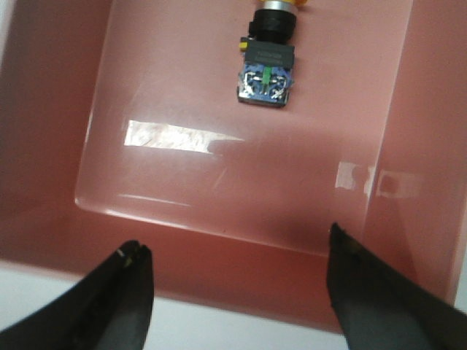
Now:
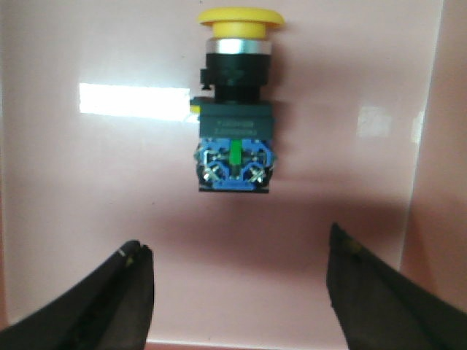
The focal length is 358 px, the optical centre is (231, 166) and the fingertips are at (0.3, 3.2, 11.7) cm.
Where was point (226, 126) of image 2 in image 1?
[263, 56]
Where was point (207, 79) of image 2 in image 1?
[253, 28]
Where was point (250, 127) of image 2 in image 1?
[278, 58]
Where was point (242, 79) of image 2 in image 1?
[278, 26]
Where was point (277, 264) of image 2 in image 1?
[282, 181]
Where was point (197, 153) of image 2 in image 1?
[241, 74]
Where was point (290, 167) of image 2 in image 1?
[300, 104]
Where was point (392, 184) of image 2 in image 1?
[370, 125]
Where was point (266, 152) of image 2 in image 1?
[287, 77]
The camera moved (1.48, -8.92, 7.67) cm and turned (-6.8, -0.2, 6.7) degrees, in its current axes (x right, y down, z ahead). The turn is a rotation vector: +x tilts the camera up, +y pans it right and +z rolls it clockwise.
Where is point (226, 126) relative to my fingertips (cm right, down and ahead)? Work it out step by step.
Same point in image 1: (263, 56)
Lens distortion: small
With the camera's turn undone = (263, 56) rotated by (6.8, 0.2, -6.7) degrees = (250, 4)
Disparity in y = 4 - 126 = -122 px
Pixels from centre = 4 - 166 = -162 px
Depth = (focal length × move down - pixels from centre × move ahead) / disparity = (358 × (-8.92) - (-162) × 7.67) / (-122) = (-3193.36 - (-1242.54)) / (-122) = -1950.82 / (-122) = 16.0 cm
Right of the camera = (x - centre x) × depth / focal length = (226 - 231) × 16.0 / 358 = -0.2 cm
Down from the camera = (y - centre y) × depth / focal length = (126 - 166) × 16.0 / 358 = -1.8 cm
Offset = (right, down, depth) - fingertips = (-0.2, -1.8, 16.0) - (0.3, 3.2, 11.7) = (-0.5, -5.0, 4.3) cm
Is that point where the fingertips would close? no
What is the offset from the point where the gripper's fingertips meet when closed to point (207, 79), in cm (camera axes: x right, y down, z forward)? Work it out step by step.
Same point in image 1: (253, 28)
Lens distortion: small
With the camera's turn undone = (253, 28) rotated by (6.8, 0.2, -6.7) degrees = (236, -25)
Disparity in y = -25 - 79 = -104 px
Pixels from centre = -25 - 166 = -191 px
Depth = (focal length × move down - pixels from centre × move ahead) / disparity = (358 × (-8.92) - (-191) × 7.67) / (-104) = (-3193.36 - (-1464.97)) / (-104) = -1728.39 / (-104) = 16.6 cm
Right of the camera = (x - centre x) × depth / focal length = (207 - 231) × 16.6 / 358 = -1.1 cm
Down from the camera = (y - centre y) × depth / focal length = (79 - 166) × 16.6 / 358 = -4.0 cm
Offset = (right, down, depth) - fingertips = (-1.1, -4.0, 16.6) - (0.3, 3.2, 11.7) = (-1.4, -7.2, 4.9) cm
Is that point where the fingertips would close? no
